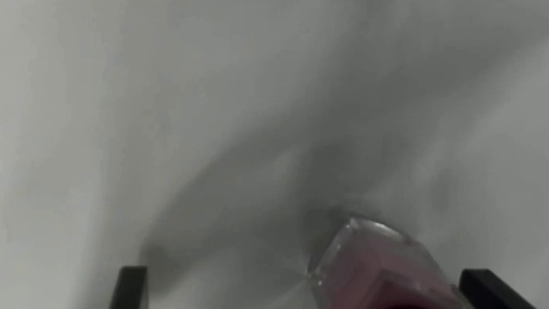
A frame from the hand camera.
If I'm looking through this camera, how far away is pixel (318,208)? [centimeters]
17.9 centimeters
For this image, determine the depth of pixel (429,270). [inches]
5.9 inches
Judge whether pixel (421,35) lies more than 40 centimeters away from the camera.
no
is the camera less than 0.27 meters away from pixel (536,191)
yes
